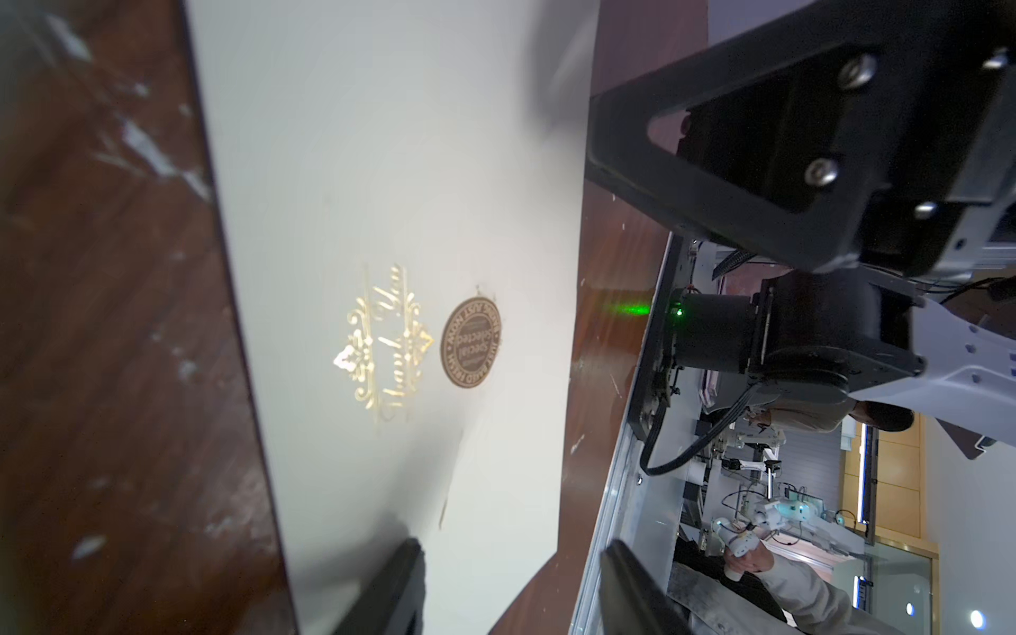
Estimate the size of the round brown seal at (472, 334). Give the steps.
True size ≈ 2.6 cm
Edge pixels: (454, 384), (486, 297)
Size in pixels = √((486 - 454)² + (384 - 297)²) = 93 px
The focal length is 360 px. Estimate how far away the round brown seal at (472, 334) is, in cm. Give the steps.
Distance from the camera = focal length × true size / size in pixels = 360 × 2.6 / 93 = 10.1 cm
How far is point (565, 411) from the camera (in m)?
0.173
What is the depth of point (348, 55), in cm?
6.3
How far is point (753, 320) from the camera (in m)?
0.284
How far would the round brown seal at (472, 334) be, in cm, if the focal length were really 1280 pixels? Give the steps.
Distance from the camera = focal length × true size / size in pixels = 1280 × 2.6 / 93 = 35.8 cm
